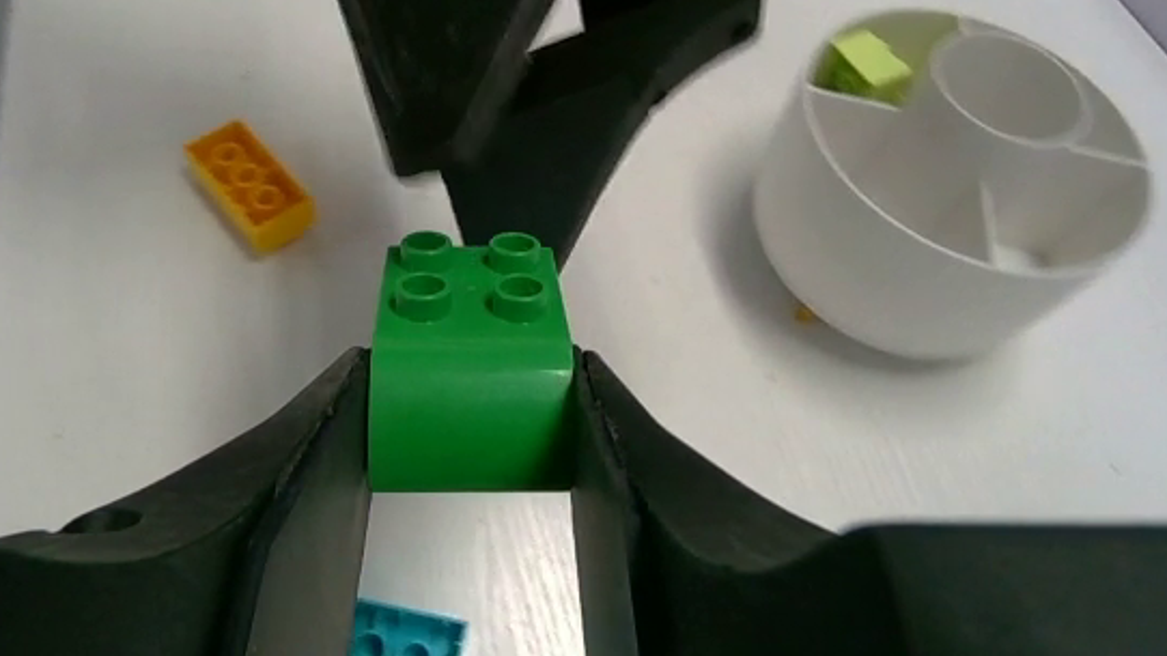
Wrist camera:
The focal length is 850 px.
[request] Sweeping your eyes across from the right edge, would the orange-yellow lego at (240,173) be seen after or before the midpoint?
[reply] after
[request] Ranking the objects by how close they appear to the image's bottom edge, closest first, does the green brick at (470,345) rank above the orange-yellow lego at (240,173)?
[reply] yes
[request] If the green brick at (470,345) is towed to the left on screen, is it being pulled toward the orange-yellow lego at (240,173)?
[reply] yes
